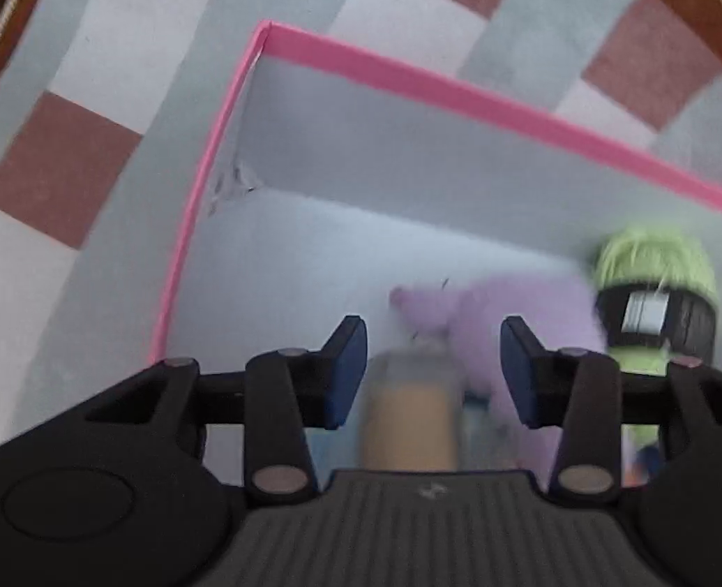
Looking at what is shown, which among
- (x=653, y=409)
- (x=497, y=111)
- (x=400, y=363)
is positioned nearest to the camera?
(x=653, y=409)

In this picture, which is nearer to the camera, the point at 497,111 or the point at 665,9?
the point at 497,111

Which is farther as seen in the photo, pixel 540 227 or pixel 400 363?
pixel 540 227

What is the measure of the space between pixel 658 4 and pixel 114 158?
0.981 ft

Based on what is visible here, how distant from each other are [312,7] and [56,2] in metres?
0.149

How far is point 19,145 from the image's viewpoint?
0.722 ft

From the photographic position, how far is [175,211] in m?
0.241

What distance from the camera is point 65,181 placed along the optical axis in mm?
225

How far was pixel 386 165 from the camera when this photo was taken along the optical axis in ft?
0.745

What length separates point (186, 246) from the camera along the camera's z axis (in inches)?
5.21

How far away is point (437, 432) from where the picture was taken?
0.201 m

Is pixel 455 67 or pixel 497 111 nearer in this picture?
pixel 497 111

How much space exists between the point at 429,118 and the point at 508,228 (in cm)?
10.4

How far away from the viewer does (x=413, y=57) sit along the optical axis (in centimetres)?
24.6

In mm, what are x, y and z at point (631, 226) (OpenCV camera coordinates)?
(146, -33, 253)

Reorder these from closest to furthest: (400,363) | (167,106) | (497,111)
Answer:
(497,111) → (400,363) → (167,106)

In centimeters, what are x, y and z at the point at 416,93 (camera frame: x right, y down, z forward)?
(1.9, -7.2, 17.7)

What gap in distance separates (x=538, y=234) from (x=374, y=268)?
0.305 feet

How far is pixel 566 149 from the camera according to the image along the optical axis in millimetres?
198

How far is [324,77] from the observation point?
174mm

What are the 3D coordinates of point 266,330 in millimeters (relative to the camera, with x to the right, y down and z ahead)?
(-44, 18, 238)

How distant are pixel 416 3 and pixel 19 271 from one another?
23.3 cm

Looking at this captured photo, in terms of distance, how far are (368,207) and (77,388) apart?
0.170 m
